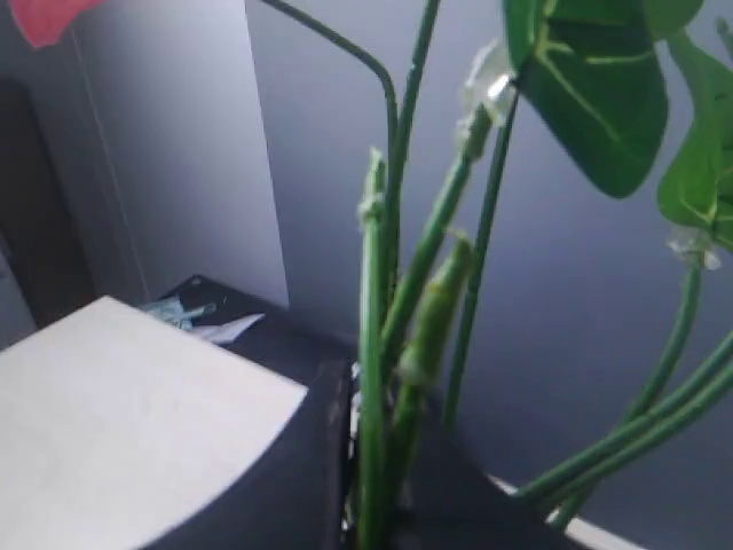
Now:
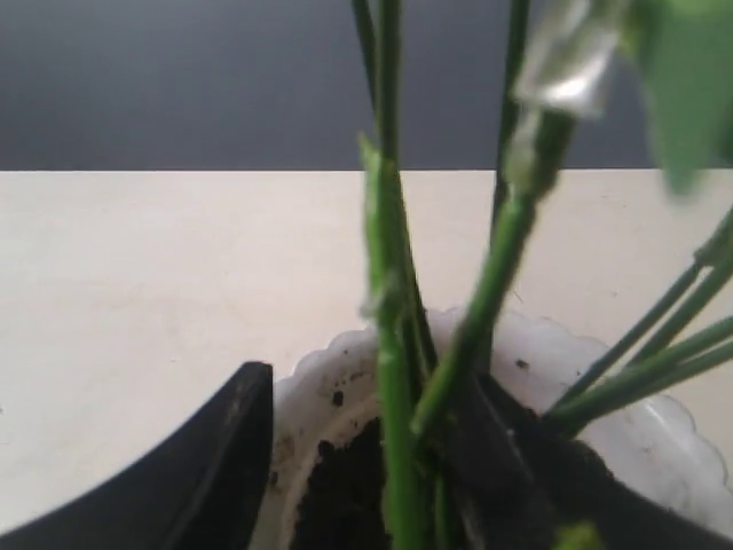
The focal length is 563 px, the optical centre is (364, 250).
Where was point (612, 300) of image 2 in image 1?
out of view
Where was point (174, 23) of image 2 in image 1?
[499, 272]
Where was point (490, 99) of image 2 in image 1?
out of view
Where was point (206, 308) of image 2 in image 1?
out of view
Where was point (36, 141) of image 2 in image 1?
[338, 308]
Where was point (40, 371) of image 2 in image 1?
out of view
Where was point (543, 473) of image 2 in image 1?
on the gripper
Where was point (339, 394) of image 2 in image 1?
out of view
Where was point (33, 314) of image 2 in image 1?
out of view
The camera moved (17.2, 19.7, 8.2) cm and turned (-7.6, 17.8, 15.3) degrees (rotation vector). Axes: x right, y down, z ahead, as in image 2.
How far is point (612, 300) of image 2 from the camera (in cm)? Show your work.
In image 1: out of view, so can't triangulate
Depth by eye ~ 30.6 cm
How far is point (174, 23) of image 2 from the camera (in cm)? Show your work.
In image 1: (499, 272)
Lens distortion: small
With the camera's turn undone = (499, 272) rotated by (7.6, -17.8, -15.3) degrees = (315, 185)
Shift in y = 185 - 23 = 162 px
Pixels from centre = 185 - 250 = -65 px
Depth = (focal length * move down - pixels from centre * move ahead) / shift = (563 * 19.7 - (-65) * 8.2) / 162 = (11091.1 - (-533)) / 162 = 11624.1 / 162 = 71.8 cm
